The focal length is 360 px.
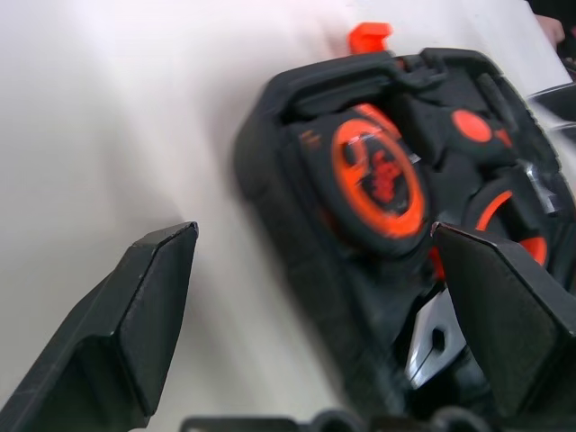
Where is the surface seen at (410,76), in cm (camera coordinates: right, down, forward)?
(5.5, -6.3, 15.9)

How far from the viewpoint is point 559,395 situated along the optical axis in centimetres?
6.0

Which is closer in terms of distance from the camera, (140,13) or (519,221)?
(140,13)

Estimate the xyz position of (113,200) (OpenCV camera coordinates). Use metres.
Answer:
(-0.048, -0.005, 0.097)

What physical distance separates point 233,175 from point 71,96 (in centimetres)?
5.2

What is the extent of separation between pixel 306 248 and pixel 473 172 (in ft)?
0.321

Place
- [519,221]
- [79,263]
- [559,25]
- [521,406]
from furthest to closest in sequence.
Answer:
[559,25], [519,221], [79,263], [521,406]

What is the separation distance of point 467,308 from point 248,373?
6.0 cm

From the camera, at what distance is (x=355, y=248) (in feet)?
0.358

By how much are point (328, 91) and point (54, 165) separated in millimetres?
91

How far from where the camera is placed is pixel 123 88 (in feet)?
0.363

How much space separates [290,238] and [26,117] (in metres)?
0.079

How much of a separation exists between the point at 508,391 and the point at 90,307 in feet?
0.262

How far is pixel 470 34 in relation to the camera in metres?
0.311

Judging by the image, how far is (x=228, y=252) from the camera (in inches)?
4.35

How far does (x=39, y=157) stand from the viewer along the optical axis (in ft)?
0.299

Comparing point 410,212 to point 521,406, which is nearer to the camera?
point 521,406

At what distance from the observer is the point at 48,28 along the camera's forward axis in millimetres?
105

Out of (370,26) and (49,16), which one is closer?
(49,16)

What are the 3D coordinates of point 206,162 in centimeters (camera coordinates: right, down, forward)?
(-2.7, -1.8, 11.7)

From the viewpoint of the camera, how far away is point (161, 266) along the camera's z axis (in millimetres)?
74

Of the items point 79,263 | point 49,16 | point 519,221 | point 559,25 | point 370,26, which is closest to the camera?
point 79,263

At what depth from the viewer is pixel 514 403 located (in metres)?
0.066
